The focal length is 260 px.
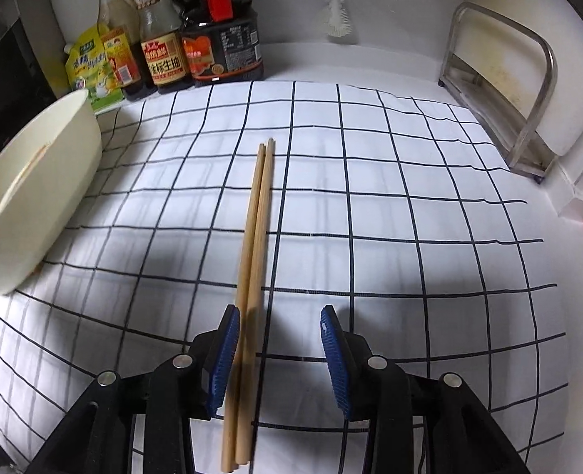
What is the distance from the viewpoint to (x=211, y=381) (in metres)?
0.067

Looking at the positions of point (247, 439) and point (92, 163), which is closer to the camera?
point (247, 439)

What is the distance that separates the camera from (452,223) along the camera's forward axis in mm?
162

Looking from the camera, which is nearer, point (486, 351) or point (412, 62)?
point (486, 351)

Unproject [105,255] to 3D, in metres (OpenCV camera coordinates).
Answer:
(-0.144, 0.012, 0.161)

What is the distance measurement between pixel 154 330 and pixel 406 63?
0.460 metres

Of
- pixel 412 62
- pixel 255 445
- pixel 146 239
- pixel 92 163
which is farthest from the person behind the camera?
pixel 412 62

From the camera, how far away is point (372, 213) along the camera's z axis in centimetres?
17.2

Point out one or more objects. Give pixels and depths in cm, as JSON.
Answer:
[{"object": "white checked cloth", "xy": [382, 220], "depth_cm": 16.8}]

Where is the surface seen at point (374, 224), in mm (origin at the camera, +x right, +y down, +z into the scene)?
(56, -9, 167)

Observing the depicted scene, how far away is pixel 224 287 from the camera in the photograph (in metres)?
0.146

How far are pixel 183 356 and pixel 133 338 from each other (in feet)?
0.283

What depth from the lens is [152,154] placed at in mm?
222

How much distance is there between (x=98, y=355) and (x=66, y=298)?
2.52 inches

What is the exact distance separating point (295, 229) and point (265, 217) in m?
0.022

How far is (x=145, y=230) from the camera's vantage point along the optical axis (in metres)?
0.172

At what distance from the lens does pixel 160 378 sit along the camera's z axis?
0.062 metres

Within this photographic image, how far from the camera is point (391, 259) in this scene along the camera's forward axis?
0.501 feet
